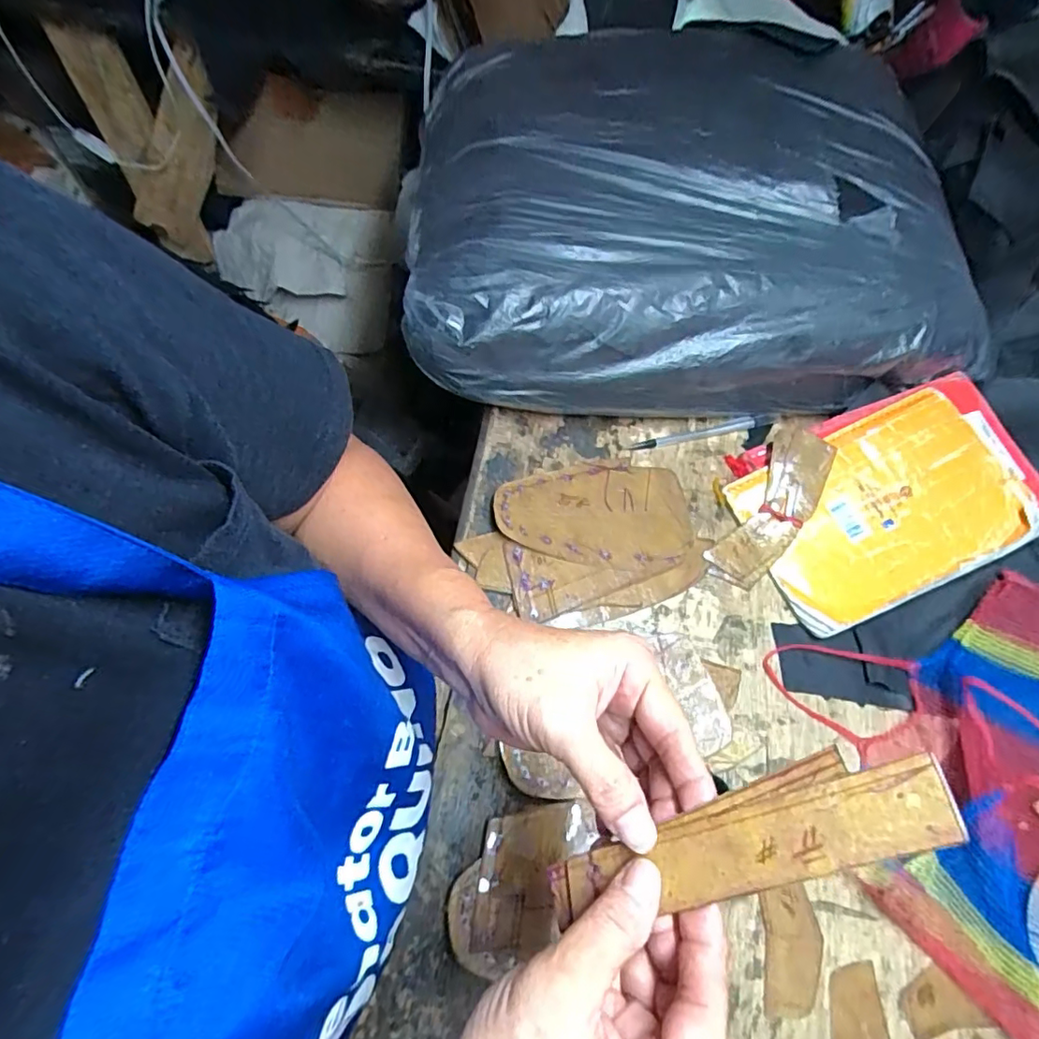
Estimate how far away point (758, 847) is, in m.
0.200
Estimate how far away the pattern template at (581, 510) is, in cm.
48.1
